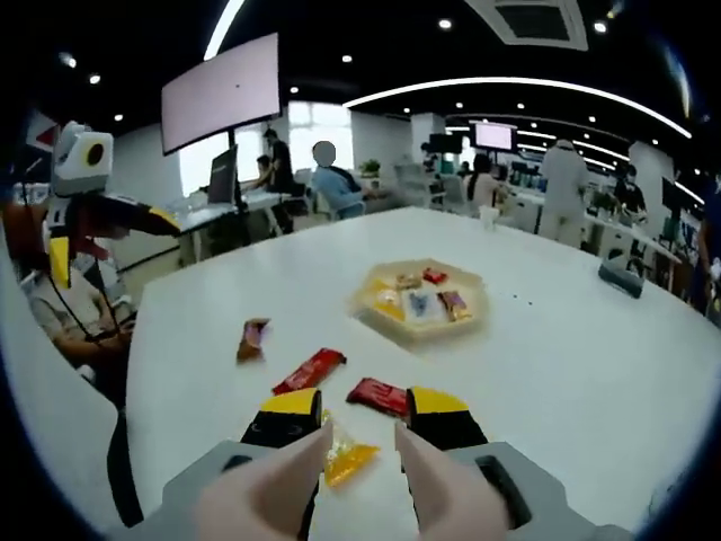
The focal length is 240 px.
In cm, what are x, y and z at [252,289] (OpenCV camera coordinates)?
(-21.9, 2.0, 43.2)

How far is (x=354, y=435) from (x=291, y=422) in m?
0.14

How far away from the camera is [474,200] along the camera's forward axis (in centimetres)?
197.7

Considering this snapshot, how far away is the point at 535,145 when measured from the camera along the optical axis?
4.38 metres

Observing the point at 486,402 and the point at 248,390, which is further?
the point at 248,390

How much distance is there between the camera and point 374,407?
207mm

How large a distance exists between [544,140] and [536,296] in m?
6.79

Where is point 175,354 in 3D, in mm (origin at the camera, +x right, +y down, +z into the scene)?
(-277, 111, 255)

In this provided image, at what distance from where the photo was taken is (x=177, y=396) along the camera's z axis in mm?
193

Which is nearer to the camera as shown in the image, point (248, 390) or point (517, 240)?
point (248, 390)

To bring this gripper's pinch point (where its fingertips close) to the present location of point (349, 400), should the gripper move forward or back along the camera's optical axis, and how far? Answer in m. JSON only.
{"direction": "forward", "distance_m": 0.089}

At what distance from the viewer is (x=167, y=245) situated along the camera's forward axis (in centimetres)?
317.1

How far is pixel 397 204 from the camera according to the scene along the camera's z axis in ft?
6.97

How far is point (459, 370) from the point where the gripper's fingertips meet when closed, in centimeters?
15.9

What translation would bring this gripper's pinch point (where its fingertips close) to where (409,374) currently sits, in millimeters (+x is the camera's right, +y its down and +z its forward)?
(38, 50, 117)

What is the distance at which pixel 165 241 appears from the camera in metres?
3.13

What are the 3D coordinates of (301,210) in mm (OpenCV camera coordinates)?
(-697, -756, 2489)

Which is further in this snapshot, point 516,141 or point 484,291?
point 516,141

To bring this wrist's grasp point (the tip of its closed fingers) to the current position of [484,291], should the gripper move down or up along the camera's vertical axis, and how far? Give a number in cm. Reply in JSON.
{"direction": "up", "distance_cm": 3.6}

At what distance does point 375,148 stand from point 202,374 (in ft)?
20.11

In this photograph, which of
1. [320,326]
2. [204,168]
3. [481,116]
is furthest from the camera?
[481,116]

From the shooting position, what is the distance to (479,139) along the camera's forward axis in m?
2.21

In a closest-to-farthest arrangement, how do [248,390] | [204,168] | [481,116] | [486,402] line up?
[486,402]
[248,390]
[204,168]
[481,116]

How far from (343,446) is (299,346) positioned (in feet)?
0.52

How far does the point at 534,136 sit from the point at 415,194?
200.08 inches

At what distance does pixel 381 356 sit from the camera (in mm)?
273

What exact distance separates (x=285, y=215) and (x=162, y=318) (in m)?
2.24
